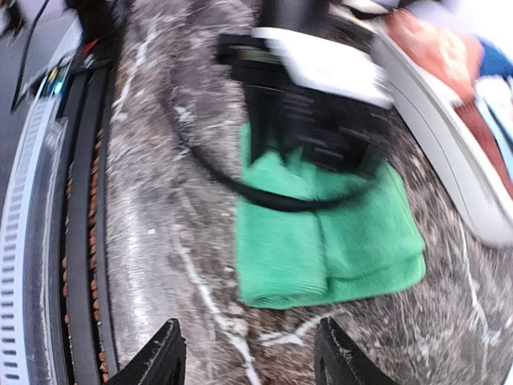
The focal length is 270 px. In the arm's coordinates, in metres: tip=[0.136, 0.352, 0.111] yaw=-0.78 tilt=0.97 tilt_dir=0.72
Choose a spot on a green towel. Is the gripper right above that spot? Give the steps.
Green towel: pixel (357, 250)
Going straight down, the gripper lands at: (237, 335)
Offset right in the picture: about 0.093 m
Offset up in the picture: about 0.060 m
Picture right, in the arm's axes = (cos(yaw), sin(yaw)) = (cos(-0.78), sin(-0.78)) = (0.711, -0.703)
Picture up, in the arm's axes = (-sin(yaw), cos(yaw)) = (0.703, 0.711)
Move = offset right * picture right + offset up * picture up = 0.093 * (0.711, -0.703) + 0.060 * (0.703, 0.711) = (0.108, -0.023) m
Target = tip + move = (0.136, 0.352) + (0.108, -0.023) = (0.244, 0.329) m
Distance to move = sqrt(0.108^2 + (-0.023)^2) = 0.110 m
Lined up (within 0.02 m)? 0.110 >= 0.02, so no
